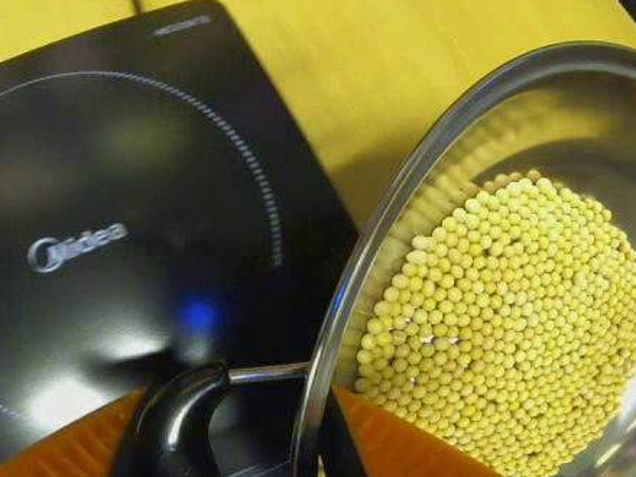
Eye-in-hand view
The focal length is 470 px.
**Question:** Work out which of the point at (23, 114) and the soybeans near (506, 328) is closer to the camera.
1. the soybeans near (506, 328)
2. the point at (23, 114)
**Answer:** 2

**Question:** Depth reading at the point at (67, 129)?
1. 28.5 centimeters
2. 49.3 centimeters
3. 16.4 centimeters
**Answer:** 3

**Question:** Depth estimate for the black induction cooktop near (65, 227), please.
1. 4.7 centimeters
2. 2.5 centimeters
3. 8.6 centimeters
4. 15.9 centimeters
**Answer:** 4

**Question:** I'd like the distance from the camera to the point at (214, 330).
1. 17.0 centimeters
2. 24.3 centimeters
**Answer:** 1

**Question:** In the actual world, the black induction cooktop near (65, 227) is how far from the soybeans near (506, 328)?
1. 19.5 centimeters
2. 11.1 centimeters
**Answer:** 1

**Question:** Is the distance from the camera to the point at (576, 146) smaller than the distance from the camera to the point at (45, 288)?
1. No
2. Yes
**Answer:** 1

**Question:** Estimate depth: the point at (181, 226).
1. 17.3 centimeters
2. 8.6 centimeters
3. 34.7 centimeters
4. 4.3 centimeters
**Answer:** 1

